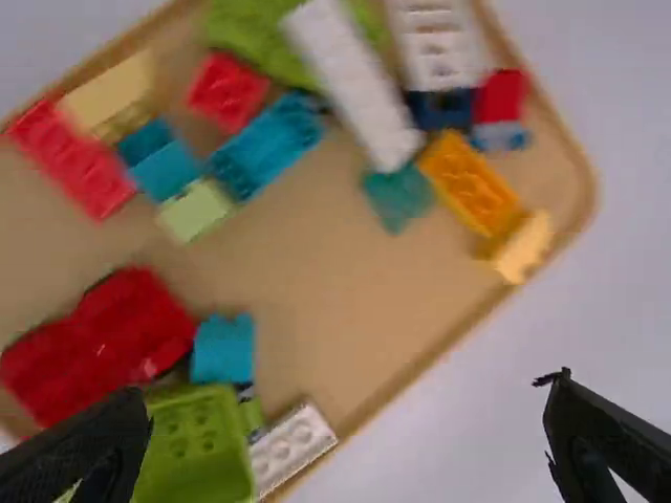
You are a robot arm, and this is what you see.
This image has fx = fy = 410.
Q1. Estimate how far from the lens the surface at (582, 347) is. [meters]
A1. 0.302

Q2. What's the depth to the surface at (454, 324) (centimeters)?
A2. 27.9

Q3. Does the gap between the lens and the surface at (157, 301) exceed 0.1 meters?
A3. Yep

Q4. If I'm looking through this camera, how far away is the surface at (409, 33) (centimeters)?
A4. 23.2

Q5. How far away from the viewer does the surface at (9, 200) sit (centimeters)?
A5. 23.0

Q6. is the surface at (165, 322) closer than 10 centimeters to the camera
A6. Nope

